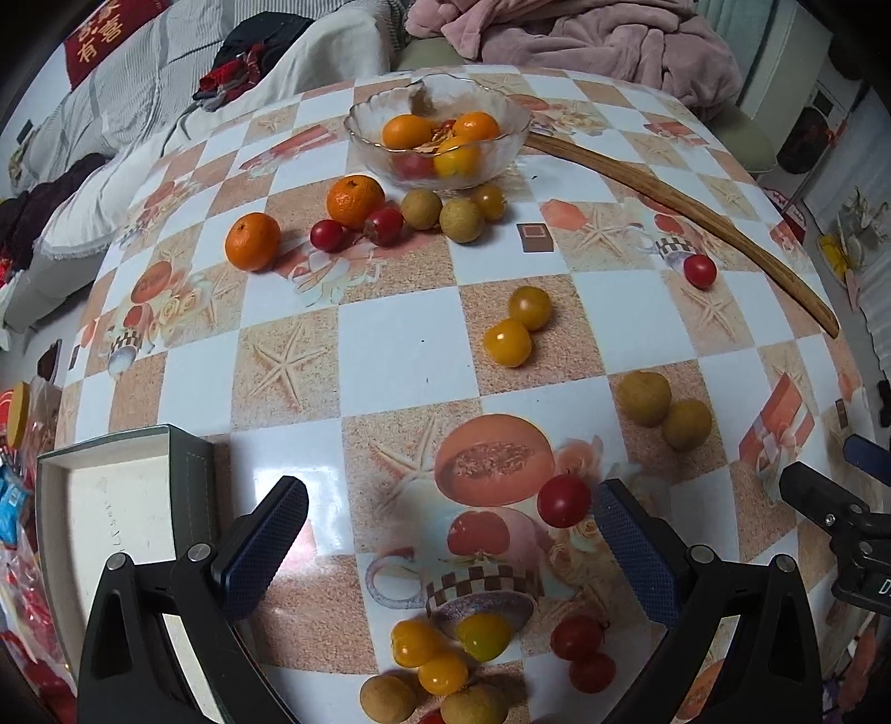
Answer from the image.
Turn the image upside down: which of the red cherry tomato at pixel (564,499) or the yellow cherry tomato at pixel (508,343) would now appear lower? the yellow cherry tomato
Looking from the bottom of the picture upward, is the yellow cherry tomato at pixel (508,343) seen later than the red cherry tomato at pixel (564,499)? yes
